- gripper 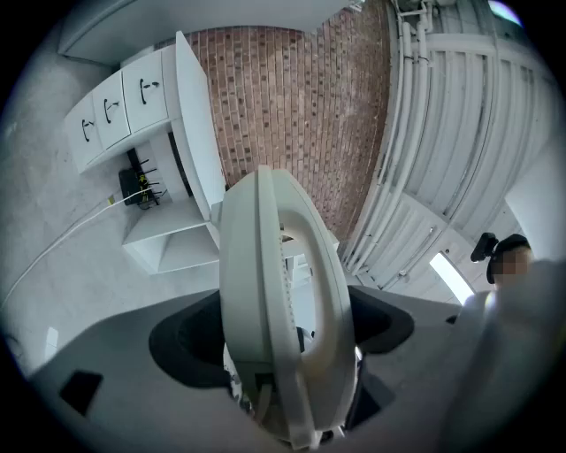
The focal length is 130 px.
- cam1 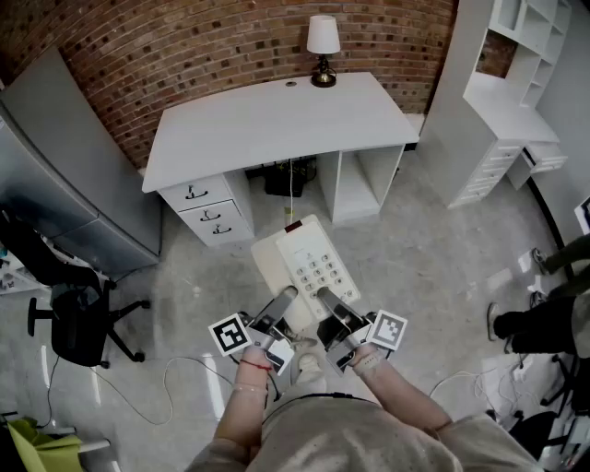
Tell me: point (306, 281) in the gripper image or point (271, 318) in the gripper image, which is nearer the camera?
Point (271, 318) in the gripper image, it seems.
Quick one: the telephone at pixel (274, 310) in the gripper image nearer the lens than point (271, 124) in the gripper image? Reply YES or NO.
YES.
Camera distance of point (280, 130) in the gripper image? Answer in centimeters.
The camera is 93.2 centimeters from point (280, 130) in the gripper image.
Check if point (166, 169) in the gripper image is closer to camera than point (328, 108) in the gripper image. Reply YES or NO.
YES.
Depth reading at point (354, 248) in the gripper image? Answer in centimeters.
About 226.2 centimeters from the camera.
